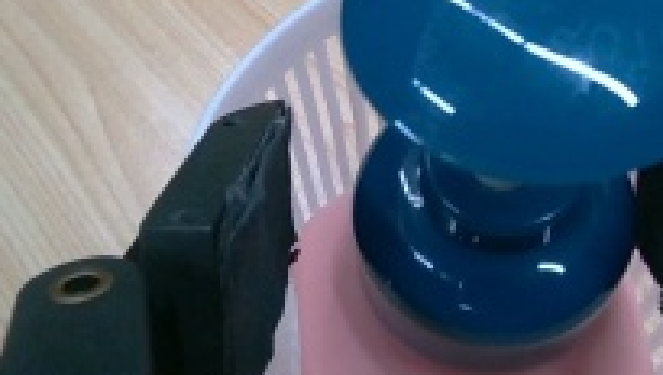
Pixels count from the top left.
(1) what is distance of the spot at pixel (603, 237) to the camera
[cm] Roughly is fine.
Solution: 8 cm
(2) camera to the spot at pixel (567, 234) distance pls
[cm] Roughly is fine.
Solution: 8 cm
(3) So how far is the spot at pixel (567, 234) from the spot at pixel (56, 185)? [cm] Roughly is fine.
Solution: 21 cm
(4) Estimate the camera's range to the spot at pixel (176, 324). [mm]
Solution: 75 mm
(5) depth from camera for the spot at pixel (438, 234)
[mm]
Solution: 83 mm
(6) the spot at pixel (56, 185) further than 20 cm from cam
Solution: yep
